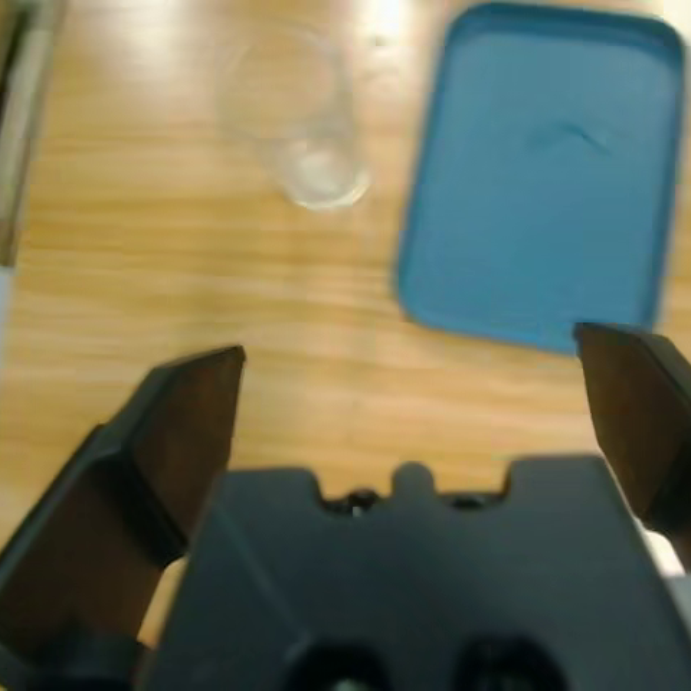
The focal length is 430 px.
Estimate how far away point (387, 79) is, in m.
0.314
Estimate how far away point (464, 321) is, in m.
0.290
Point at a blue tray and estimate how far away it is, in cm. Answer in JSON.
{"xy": [543, 173], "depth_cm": 29.3}
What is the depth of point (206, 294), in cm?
31.6
